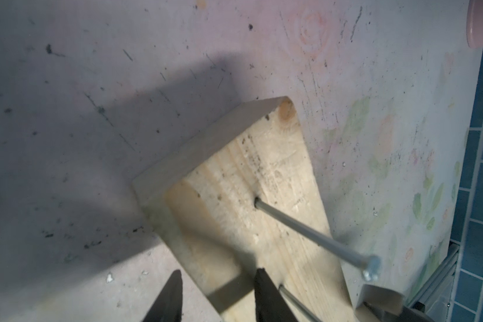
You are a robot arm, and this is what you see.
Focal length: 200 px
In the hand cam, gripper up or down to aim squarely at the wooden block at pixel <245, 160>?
Up in the wrist-cam view.
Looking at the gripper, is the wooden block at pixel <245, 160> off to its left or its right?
Hmm, right.
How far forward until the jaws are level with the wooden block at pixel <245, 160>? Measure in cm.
The wooden block at pixel <245, 160> is 1.1 centimeters ahead.
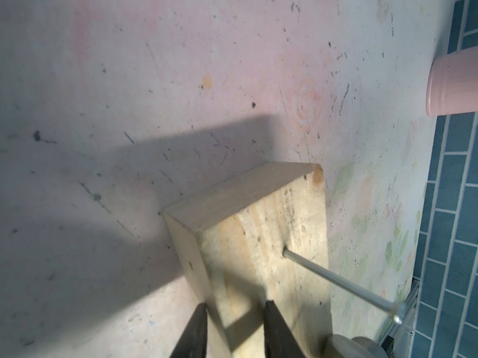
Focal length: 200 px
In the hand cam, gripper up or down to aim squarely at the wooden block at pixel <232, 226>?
Up in the wrist-cam view.
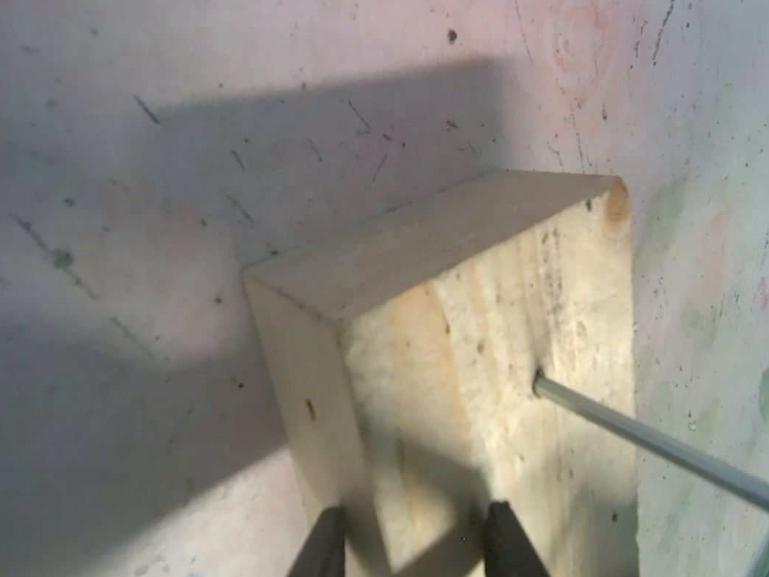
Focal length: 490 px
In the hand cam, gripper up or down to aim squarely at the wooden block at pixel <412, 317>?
Up in the wrist-cam view.
